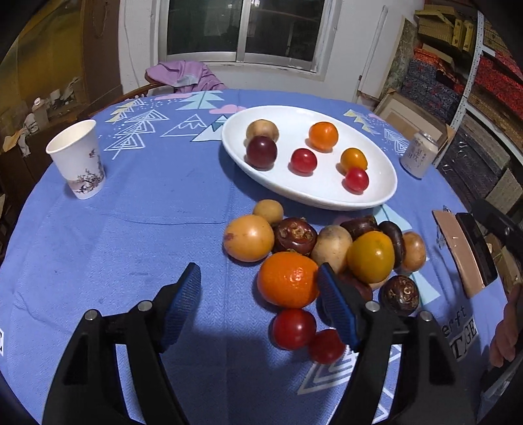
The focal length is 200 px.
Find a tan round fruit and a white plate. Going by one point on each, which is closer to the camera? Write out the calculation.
Tan round fruit: pixel (249, 235), depth ≈ 15.0 cm
White plate: pixel (322, 189), depth ≈ 22.9 cm
Comparison: 15.0 < 22.9
Closer: tan round fruit
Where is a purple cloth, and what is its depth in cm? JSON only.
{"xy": [188, 76], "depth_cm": 77.3}
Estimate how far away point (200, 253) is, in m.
0.167
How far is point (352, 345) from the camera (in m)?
0.060
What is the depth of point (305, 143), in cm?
30.2
